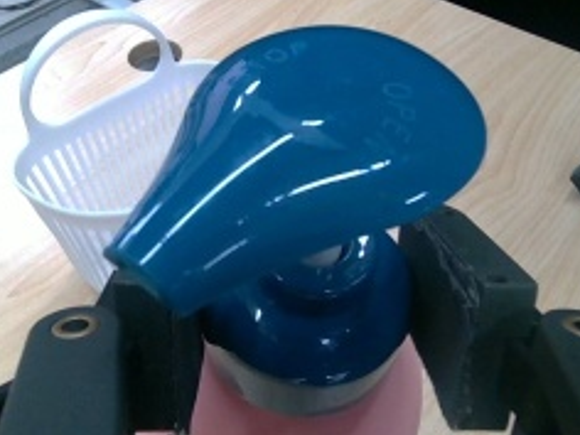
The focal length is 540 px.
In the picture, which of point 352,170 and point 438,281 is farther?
point 438,281

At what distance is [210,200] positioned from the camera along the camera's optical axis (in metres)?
0.07

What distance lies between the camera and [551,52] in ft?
1.60

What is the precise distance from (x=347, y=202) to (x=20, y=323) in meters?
0.31

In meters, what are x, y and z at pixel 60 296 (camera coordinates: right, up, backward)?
(-0.143, -0.049, -0.322)

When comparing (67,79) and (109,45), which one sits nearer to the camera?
(67,79)

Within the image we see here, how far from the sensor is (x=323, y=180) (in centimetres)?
6.4

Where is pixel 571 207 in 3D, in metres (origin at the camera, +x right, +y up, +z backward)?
(0.193, 0.006, -0.374)

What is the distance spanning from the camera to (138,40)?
502mm

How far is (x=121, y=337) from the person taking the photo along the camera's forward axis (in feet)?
0.24

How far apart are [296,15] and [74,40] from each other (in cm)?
21.1

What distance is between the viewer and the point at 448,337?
0.09 metres

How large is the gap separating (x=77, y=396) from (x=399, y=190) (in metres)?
0.04

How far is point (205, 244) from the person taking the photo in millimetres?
66

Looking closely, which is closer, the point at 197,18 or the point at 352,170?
the point at 352,170

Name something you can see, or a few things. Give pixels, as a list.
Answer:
- blue collar (301, 333)
- white mesh basket (79, 168)

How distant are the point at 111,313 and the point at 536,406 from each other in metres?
0.06

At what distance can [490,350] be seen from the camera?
0.08 metres
